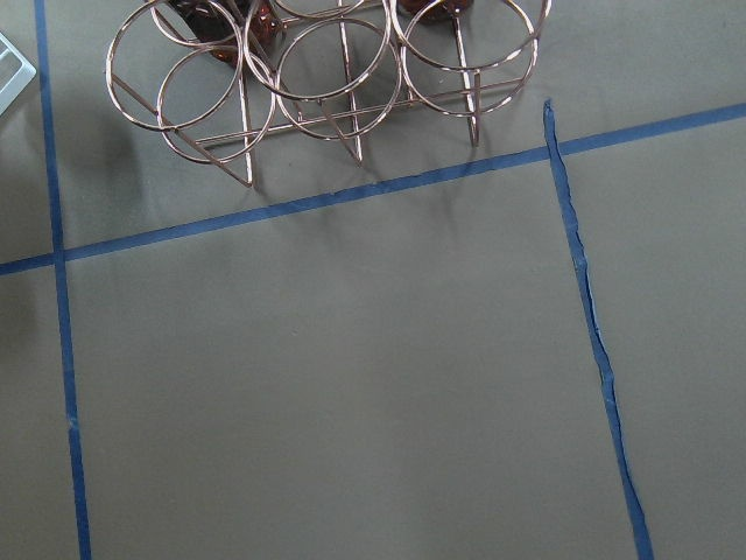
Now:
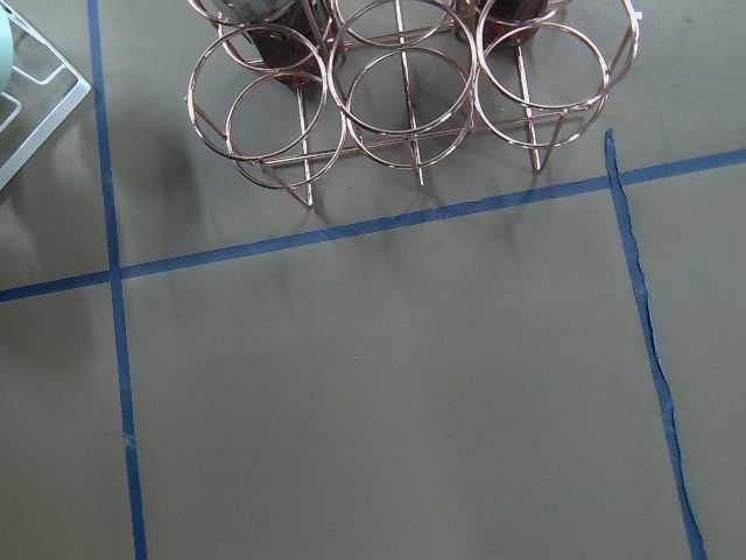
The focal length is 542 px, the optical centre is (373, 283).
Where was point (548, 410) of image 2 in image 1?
[487, 384]
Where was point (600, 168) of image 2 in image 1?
[540, 139]
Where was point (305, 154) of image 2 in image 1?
[246, 132]
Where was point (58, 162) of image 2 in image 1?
[4, 146]
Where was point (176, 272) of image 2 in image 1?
[118, 253]
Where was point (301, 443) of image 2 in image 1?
[241, 423]
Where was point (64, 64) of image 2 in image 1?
[9, 49]
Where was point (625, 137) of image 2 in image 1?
[564, 106]
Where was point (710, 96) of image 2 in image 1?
[650, 63]
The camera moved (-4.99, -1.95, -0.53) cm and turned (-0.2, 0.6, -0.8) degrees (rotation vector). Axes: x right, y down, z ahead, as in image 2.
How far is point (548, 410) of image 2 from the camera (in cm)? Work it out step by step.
Same point in image 1: (487, 384)
Lens distortion: small
With the camera's turn undone = (487, 384) rotated by (0.2, -0.6, 0.8) degrees = (480, 383)
Disparity in x = 480 - 548 = -68 px
Pixels from centre = 480 - 373 = 107 px
Depth = (focal length * move right - pixels from centre * move ahead) / disparity = (542 * (-4.99) - 107 * (-0.53)) / (-68) = (-2704.58 - (-56.71)) / (-68) = -2647.87 / (-68) = 38.9 cm
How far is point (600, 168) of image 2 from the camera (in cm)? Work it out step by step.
Same point in image 1: (540, 139)
Lens distortion: small
With the camera's turn undone = (540, 139) rotated by (0.2, -0.6, 0.8) degrees = (536, 140)
Disparity in x = 536 - 600 = -64 px
Pixels from centre = 536 - 373 = 163 px
Depth = (focal length * move right - pixels from centre * move ahead) / disparity = (542 * (-4.99) - 163 * (-0.53)) / (-64) = (-2704.58 - (-86.39)) / (-64) = -2618.19 / (-64) = 40.9 cm
